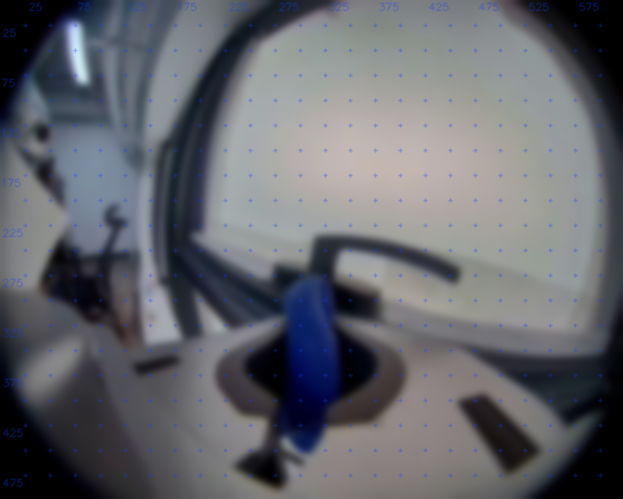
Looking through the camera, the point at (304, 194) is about 18.1 centimeters away.
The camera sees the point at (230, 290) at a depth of 16.4 centimeters.
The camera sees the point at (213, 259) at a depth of 21.1 centimeters.
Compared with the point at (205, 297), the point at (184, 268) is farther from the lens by 5.7 centimeters.
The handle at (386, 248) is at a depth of 10.7 centimeters.
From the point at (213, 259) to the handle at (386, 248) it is 24.4 centimeters.
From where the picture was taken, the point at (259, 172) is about 22.7 centimeters away.
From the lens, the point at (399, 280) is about 13.0 centimeters away.
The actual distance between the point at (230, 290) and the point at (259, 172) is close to 19.2 centimeters.
